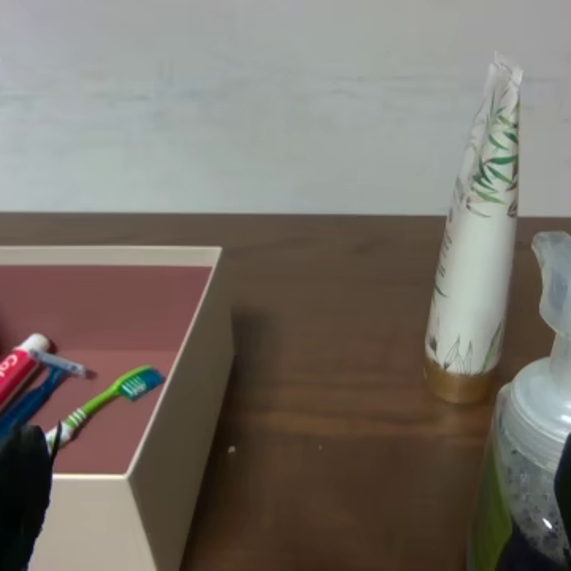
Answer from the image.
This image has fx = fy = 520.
<question>Tell me the sideways offset of the bottle @ column 568, row 395 relative to the end effector.</question>
<answer>Should be 8.4 centimeters to the right.</answer>
<question>Tell me the sideways offset of the toothbrush @ column 141, row 379 relative to the end effector.</question>
<answer>Should be 11.2 centimeters to the left.</answer>
<question>How far must the jaws travel forward to reach the level of the toothbrush @ column 141, row 379?</question>
<answer>The toothbrush @ column 141, row 379 is 22.5 centimeters ahead.</answer>
